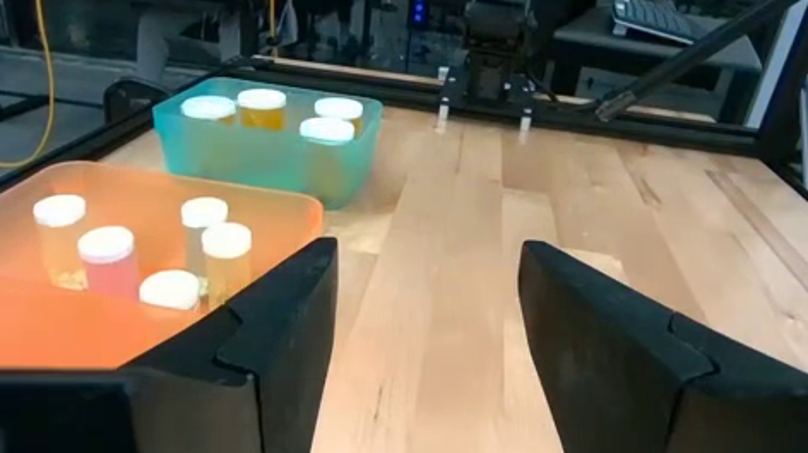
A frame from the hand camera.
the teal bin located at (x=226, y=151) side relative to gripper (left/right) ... Left.
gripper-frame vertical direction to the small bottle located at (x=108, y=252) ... Down.
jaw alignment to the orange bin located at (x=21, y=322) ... 18.4cm left, then 10.3cm down.
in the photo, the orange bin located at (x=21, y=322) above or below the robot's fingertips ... Below.
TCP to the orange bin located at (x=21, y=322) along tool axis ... 12.7cm.
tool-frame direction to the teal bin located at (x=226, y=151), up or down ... Down.
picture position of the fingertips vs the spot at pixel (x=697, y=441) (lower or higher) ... Higher.
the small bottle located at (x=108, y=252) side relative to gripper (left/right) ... Left.
